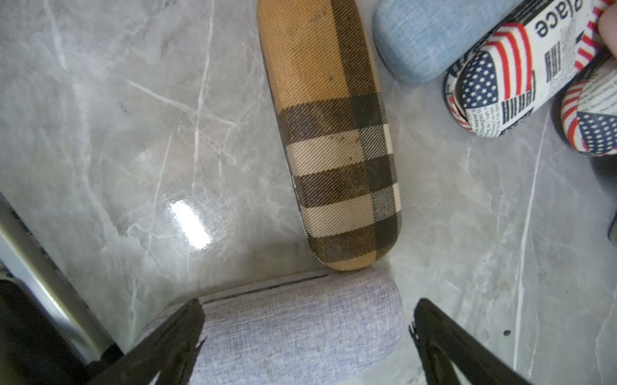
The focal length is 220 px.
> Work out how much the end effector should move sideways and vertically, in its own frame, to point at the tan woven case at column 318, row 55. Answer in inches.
0.2 in right, 3.8 in up
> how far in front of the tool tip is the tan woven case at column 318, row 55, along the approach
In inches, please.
2.5 in
